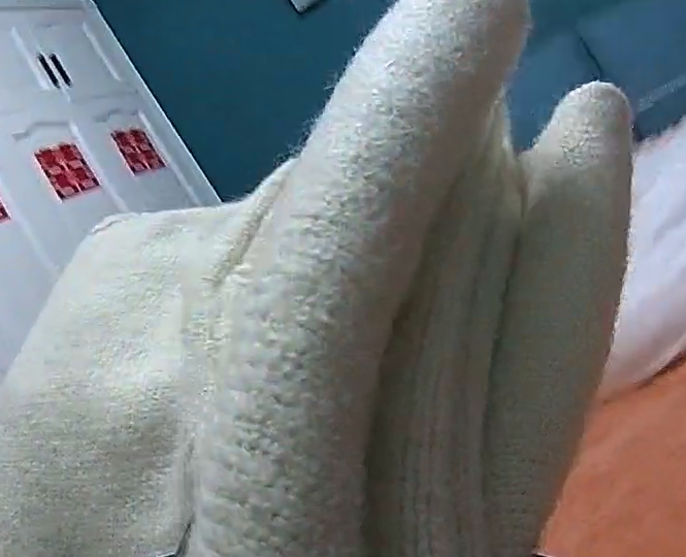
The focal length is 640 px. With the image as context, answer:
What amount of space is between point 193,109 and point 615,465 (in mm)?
2043

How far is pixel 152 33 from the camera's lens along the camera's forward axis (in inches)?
93.12

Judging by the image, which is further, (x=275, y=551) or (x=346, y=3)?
(x=346, y=3)

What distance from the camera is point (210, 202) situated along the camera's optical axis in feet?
7.891

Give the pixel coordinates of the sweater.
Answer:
[392, 401]

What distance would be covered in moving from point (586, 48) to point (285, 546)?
6.413ft

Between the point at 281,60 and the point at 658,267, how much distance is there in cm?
159.0

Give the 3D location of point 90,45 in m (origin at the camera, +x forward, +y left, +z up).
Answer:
(2.275, 0.985, 0.939)

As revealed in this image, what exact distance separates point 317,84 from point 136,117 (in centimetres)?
70.4

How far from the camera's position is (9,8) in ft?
6.518

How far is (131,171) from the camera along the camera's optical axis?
2137mm

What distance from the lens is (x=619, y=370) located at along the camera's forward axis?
1.000 metres

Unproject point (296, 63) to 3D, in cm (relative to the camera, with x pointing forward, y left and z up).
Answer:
(217.2, 16.2, 76.2)

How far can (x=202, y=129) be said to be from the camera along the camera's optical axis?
2.382m

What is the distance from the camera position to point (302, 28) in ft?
6.992

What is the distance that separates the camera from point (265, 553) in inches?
2.78
